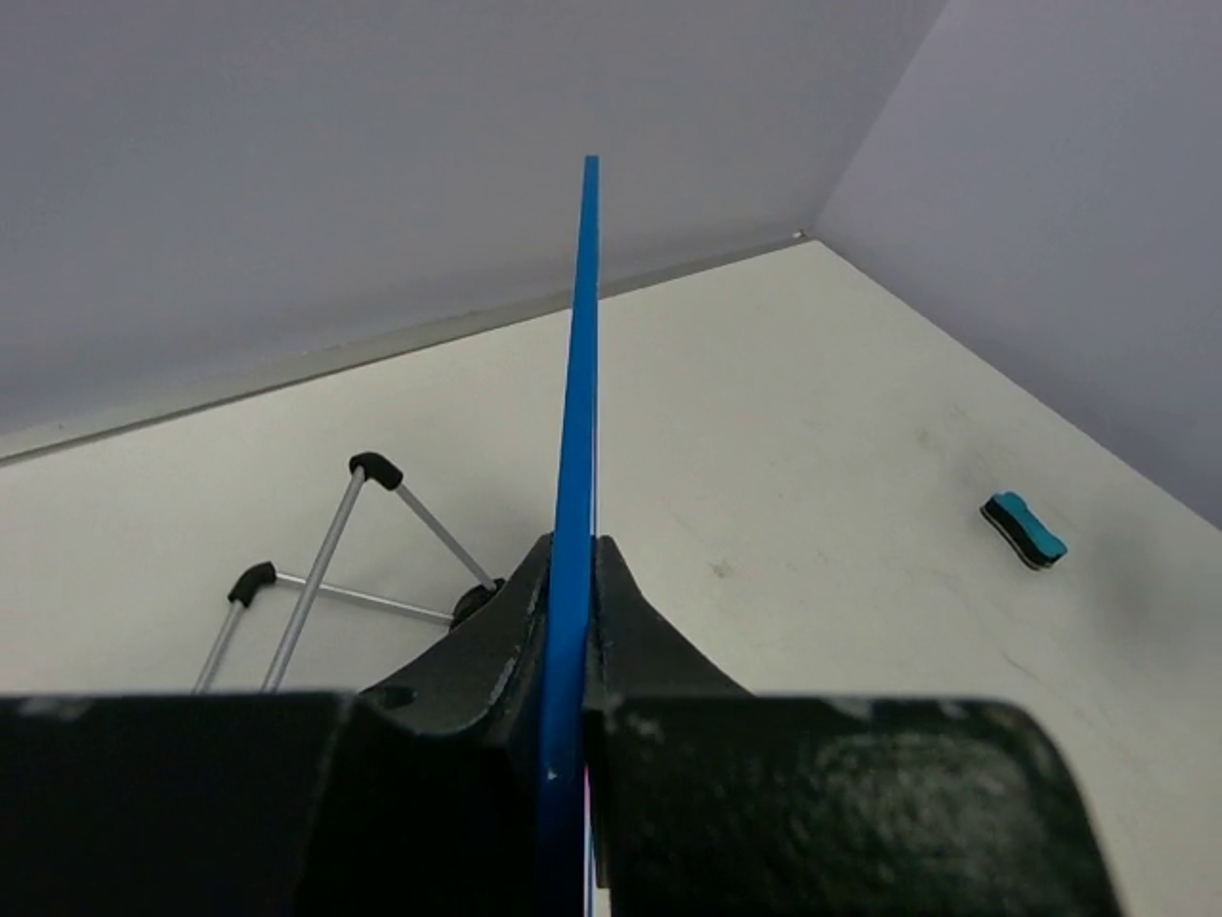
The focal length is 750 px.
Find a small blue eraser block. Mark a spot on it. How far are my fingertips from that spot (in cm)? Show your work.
Where the fingertips would meet: at (581, 553), depth: about 14.9 cm
Small blue eraser block: at (1007, 511), depth: about 65.2 cm
Ahead = object depth - fingertip depth = 65.2 - 14.9 = 50.3 cm
Right of the fingertips: about 35.5 cm
Down from the fingertips: about 2.1 cm
Total distance = sqrt(ahead^2 + right^2 + down^2) = sqrt(50.3^2 + 35.5^2 + 2.1^2) = 61.6 cm
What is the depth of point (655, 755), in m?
0.033
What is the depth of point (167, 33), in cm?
32.0
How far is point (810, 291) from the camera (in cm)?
88.2
